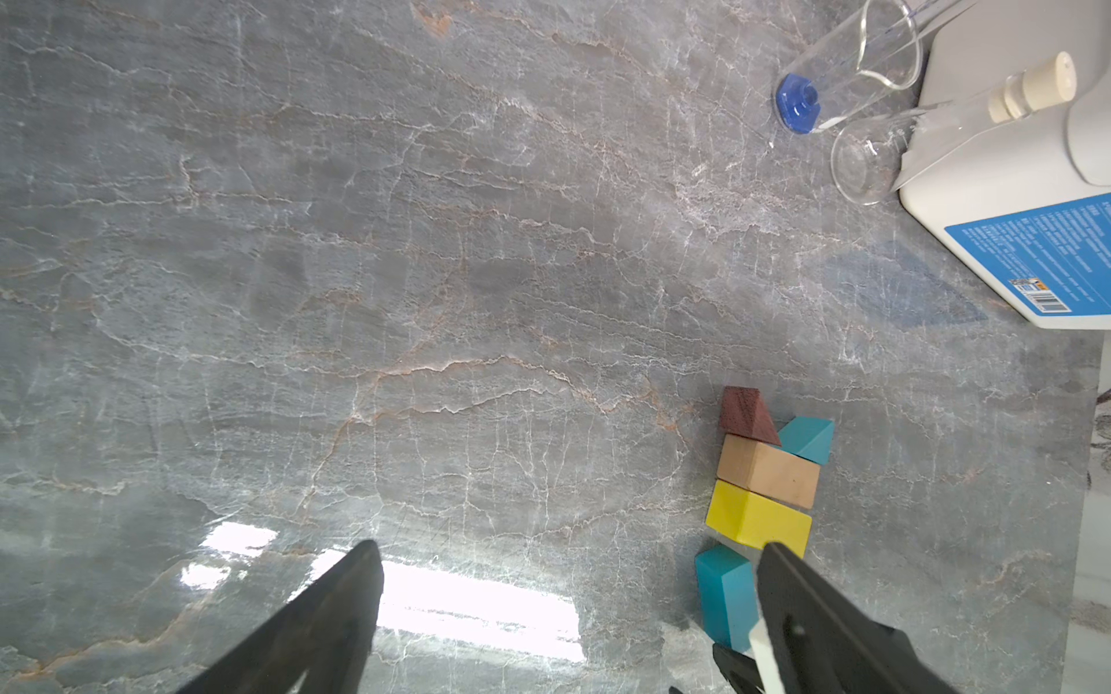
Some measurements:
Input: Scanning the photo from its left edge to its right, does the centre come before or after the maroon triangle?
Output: before
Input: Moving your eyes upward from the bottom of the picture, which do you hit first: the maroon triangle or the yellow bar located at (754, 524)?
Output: the yellow bar
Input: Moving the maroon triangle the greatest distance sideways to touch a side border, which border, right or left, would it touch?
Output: left
